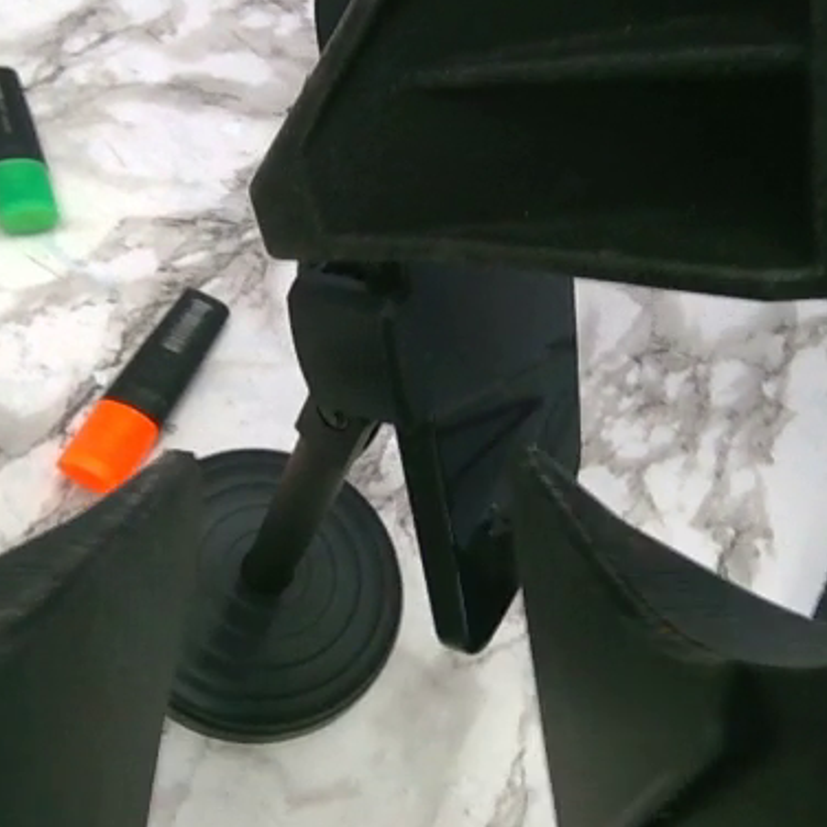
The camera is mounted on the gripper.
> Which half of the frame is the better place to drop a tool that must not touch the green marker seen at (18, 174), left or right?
right
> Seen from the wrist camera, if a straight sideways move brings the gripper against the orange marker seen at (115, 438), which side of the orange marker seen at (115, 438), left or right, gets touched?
right
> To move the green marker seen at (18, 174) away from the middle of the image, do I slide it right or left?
left
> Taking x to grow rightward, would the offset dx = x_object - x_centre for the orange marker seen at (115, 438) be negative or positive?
negative
